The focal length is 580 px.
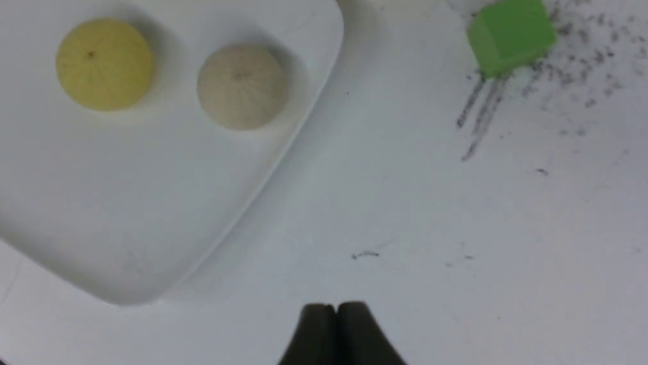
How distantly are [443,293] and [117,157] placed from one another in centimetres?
21.9

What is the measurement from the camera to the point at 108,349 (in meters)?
0.349

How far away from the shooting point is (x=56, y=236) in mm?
356

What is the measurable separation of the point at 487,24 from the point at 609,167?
119 mm

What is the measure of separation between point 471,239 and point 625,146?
113 millimetres

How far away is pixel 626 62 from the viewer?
379 mm

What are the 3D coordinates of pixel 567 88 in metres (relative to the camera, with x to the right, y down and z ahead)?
(0.154, -0.060, 0.377)

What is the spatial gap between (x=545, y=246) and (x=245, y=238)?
0.185 m

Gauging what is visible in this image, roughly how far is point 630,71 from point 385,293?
0.210 m

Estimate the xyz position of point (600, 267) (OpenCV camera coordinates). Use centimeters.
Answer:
(16.8, 5.2, 36.0)

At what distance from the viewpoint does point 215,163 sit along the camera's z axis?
0.363 meters

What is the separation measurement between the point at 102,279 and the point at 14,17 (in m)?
0.181

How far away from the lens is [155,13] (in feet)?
1.240

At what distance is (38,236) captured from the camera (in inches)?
14.01

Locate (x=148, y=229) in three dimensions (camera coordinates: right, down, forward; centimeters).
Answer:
(-10.8, 2.9, 35.7)

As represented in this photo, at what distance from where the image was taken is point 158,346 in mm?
349

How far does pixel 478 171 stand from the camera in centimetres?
36.9

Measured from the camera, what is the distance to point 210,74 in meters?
0.336
